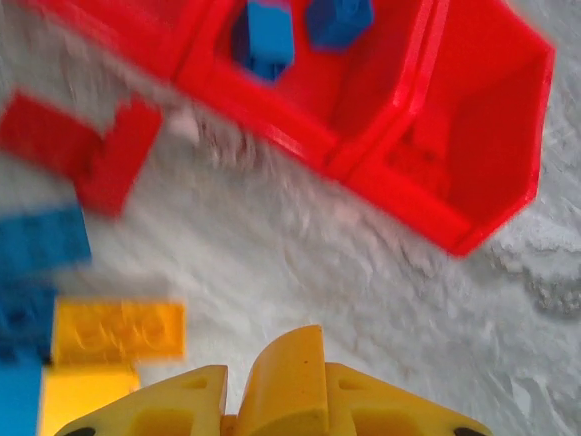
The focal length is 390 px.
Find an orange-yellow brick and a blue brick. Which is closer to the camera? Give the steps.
Orange-yellow brick: pixel (106, 330), depth ≈ 20.0 cm
Blue brick: pixel (337, 22), depth ≈ 27.3 cm
Depths: 20.0 < 27.3
Closer to the camera: orange-yellow brick
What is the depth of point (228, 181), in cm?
26.3
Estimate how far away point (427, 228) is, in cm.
28.3
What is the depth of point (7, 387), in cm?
17.1
